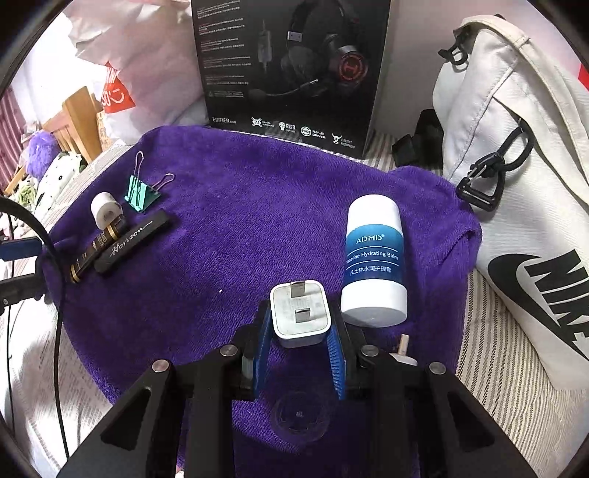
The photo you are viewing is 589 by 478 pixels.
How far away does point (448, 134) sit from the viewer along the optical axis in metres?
0.13

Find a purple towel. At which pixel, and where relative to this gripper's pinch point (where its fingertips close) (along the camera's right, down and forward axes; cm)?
(228, 228), offset (-5.4, -5.3, 3.1)

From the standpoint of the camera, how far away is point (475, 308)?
13.2 centimetres

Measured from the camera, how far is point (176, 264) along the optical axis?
0.14 m

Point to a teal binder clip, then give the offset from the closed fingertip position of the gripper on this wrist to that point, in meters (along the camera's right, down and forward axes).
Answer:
(142, 197), offset (-0.144, -0.085, 0.035)

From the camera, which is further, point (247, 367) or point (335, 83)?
point (335, 83)

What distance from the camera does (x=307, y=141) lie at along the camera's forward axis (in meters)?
0.23

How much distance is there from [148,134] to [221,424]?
0.939 ft

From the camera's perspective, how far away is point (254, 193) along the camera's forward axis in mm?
180

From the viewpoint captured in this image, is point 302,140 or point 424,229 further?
point 302,140

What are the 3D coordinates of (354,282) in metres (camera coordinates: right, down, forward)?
(0.026, 0.015, 0.106)

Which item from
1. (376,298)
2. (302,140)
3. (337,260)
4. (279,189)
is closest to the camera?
(376,298)

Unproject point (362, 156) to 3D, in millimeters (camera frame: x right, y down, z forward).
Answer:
(66, -100, 219)

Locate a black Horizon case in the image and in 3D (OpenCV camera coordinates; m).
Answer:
[133,241], at (-0.130, -0.007, 0.141)

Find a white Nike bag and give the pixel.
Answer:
(523, 206)

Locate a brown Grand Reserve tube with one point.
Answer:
(94,250)

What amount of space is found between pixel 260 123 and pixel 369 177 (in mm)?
159

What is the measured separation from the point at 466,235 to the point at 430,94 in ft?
0.66

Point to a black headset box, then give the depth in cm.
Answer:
[291,66], 16.3 cm

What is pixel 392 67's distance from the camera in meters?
0.19

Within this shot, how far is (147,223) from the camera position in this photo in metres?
0.15

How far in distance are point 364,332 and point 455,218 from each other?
94 millimetres

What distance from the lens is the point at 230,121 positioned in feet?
0.80
